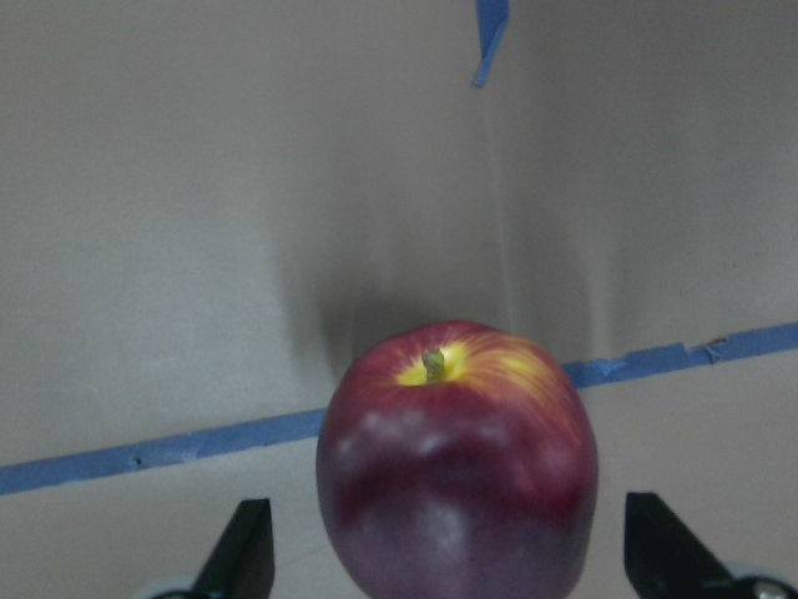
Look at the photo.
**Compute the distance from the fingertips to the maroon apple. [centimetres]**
3.5

